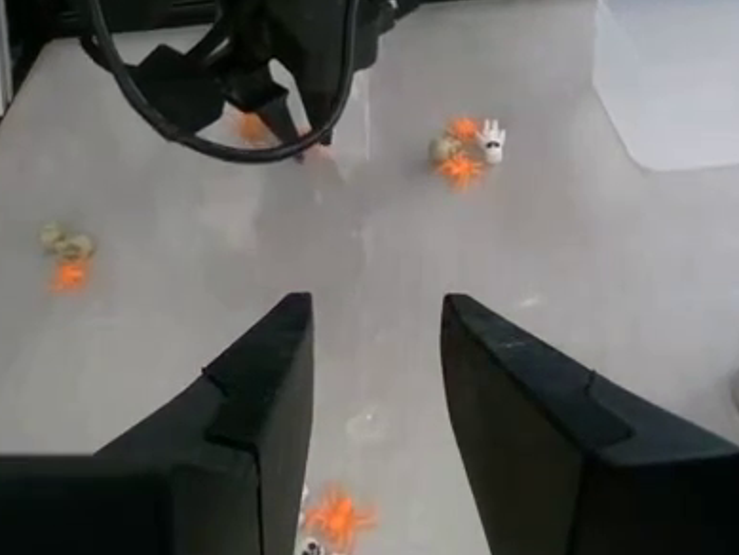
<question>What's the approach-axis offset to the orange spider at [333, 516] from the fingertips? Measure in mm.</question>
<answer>Close to 117 mm.</answer>
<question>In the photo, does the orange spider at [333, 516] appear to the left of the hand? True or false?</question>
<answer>True</answer>
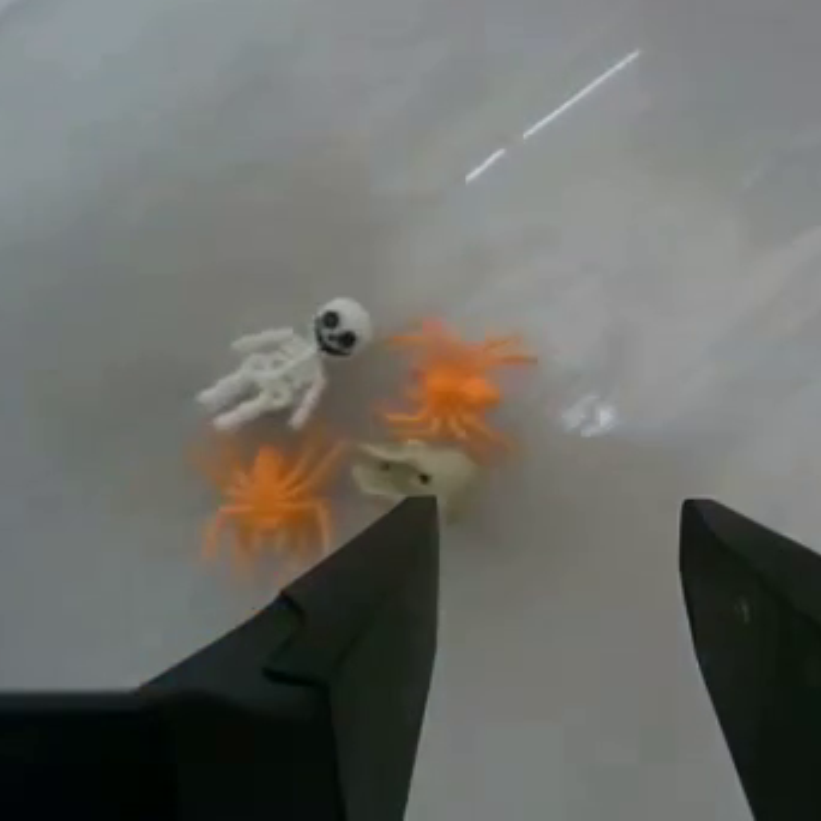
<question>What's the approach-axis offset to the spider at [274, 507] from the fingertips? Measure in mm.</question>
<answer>Close to 40 mm.</answer>
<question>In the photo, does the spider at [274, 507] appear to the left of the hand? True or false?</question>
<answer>True</answer>
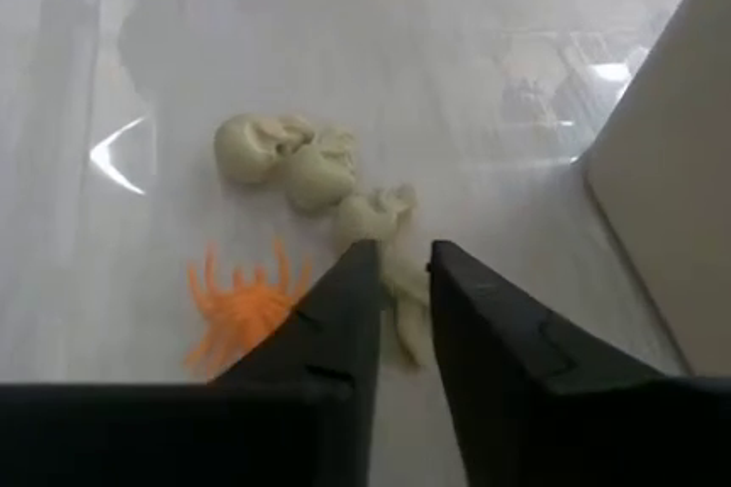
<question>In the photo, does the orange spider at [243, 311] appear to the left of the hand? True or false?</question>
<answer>True</answer>
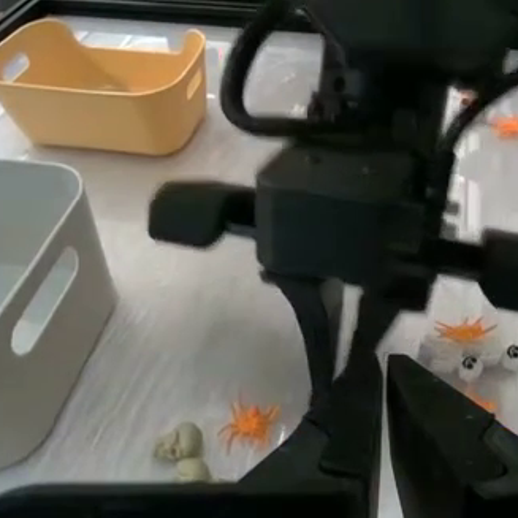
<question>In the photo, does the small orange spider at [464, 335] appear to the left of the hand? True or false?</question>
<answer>False</answer>
